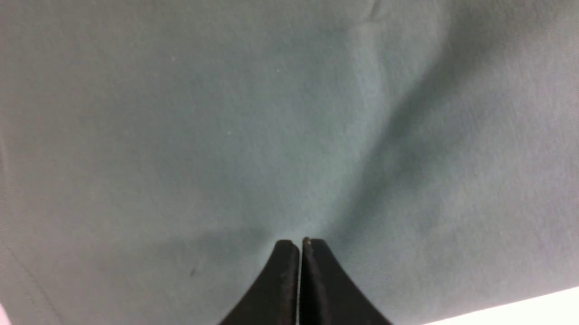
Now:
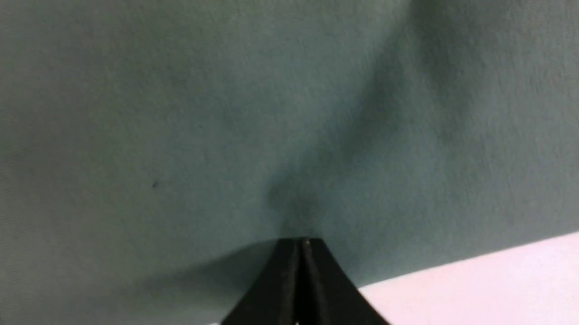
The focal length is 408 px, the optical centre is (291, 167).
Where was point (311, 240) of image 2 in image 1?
on the gripper
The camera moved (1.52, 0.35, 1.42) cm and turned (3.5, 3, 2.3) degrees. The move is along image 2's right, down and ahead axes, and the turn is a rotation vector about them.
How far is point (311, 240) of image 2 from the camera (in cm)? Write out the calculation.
In image 1: it moves with the camera, so can't triangulate
Depth by eye ≈ 11.4 cm
